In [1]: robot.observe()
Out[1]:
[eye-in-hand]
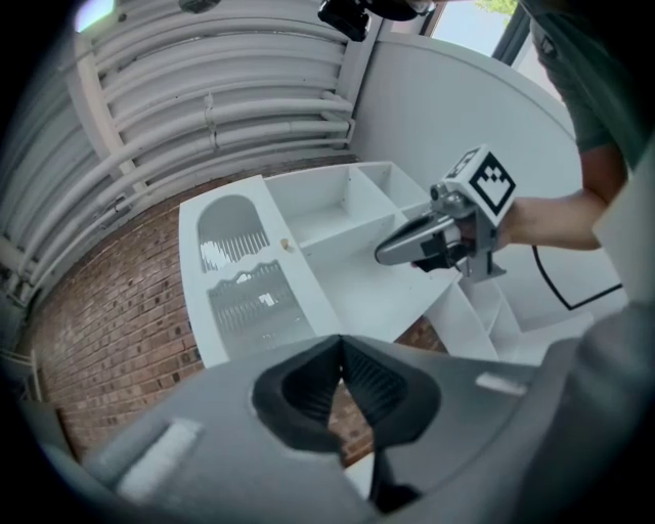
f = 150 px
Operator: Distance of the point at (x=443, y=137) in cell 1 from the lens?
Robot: about 27.7 inches
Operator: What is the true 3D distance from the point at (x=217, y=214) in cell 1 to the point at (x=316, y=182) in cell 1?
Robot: about 17.4 inches
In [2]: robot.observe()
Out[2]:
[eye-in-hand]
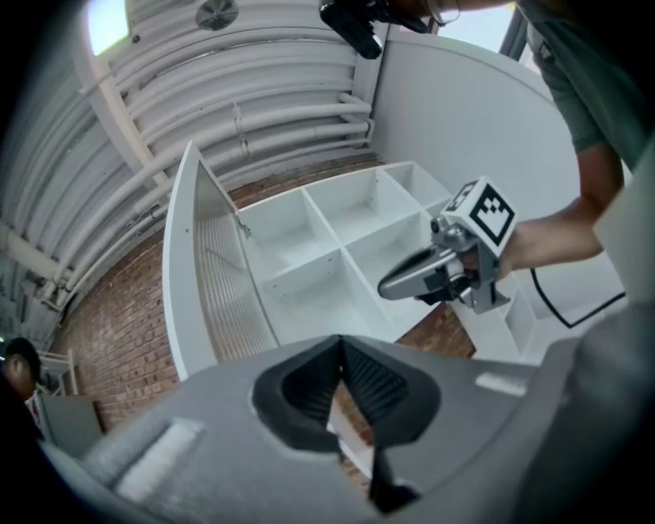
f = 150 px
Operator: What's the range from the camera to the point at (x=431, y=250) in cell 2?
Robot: about 7.9 inches
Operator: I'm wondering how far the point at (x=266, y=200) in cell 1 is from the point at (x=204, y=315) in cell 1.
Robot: about 14.1 inches
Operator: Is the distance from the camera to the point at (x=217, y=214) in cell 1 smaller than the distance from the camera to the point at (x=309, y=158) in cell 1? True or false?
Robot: true
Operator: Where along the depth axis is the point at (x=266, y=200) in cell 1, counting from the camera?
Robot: about 17.4 inches
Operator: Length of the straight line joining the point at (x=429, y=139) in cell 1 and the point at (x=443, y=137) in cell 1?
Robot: about 4.1 inches
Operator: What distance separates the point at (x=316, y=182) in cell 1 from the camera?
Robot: about 26.2 inches
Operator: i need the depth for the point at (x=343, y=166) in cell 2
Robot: about 48.5 inches
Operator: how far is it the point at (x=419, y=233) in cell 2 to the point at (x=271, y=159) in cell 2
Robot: about 45.7 inches
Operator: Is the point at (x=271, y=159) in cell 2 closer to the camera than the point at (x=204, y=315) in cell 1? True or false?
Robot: false
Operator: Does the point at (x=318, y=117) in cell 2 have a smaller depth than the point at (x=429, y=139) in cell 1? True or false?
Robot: false
